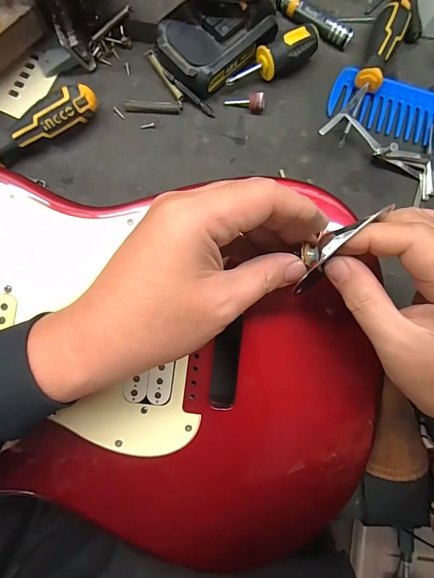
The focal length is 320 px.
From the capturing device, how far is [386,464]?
0.278 m

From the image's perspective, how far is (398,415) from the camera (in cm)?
26.3

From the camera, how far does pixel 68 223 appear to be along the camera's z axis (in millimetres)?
263

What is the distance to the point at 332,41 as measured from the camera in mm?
337

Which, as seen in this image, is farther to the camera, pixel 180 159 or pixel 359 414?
pixel 180 159

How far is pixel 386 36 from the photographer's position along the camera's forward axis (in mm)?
315

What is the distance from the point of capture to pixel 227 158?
322mm

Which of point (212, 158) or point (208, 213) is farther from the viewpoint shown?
point (212, 158)

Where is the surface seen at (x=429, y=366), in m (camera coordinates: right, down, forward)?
(0.122, 0.044, 0.187)

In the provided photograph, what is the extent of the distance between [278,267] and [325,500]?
0.664ft

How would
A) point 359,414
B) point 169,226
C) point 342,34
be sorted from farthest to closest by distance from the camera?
point 342,34 → point 359,414 → point 169,226

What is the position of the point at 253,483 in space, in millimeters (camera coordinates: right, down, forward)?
(29, 153, 256)

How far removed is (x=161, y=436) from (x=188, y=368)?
55 mm

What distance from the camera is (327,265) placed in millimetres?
207

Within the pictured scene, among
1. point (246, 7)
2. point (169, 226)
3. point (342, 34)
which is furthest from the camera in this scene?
point (342, 34)

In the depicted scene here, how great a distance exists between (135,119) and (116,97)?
28 millimetres

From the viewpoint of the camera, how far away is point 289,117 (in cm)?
33.0

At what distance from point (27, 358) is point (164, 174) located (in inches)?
8.56

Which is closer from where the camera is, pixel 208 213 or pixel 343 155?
pixel 208 213

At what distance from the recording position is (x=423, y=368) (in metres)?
0.190

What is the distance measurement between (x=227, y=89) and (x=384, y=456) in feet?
1.233

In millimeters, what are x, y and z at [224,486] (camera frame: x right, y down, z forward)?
(6, 154, 252)

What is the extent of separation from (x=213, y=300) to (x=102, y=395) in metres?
0.136
